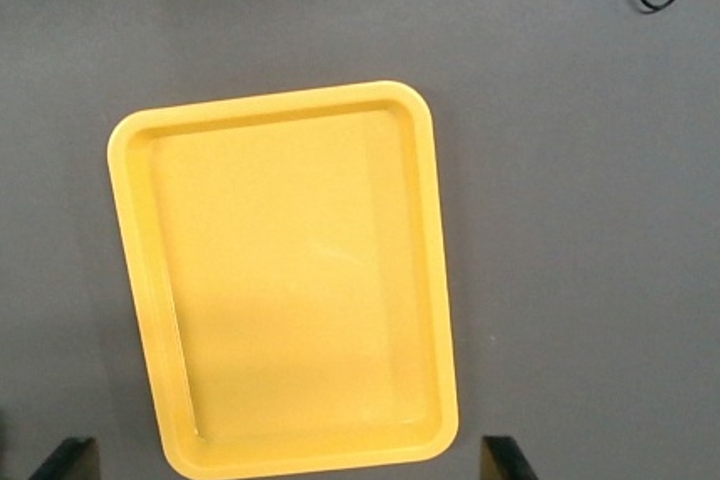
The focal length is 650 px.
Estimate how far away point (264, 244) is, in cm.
57.0
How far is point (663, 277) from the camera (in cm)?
56.7
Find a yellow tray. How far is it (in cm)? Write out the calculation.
Location: (279, 212)
Opposite edges: (264, 97), (309, 470)
Apparent size = sqrt((309 - 264)^2 + (470 - 97)^2) = 376 px
Real size ≈ 33.2 cm
Depth = focal length * real size / apparent size = 650 * 33.2 / 376 = 57.4 cm
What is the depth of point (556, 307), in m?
0.575
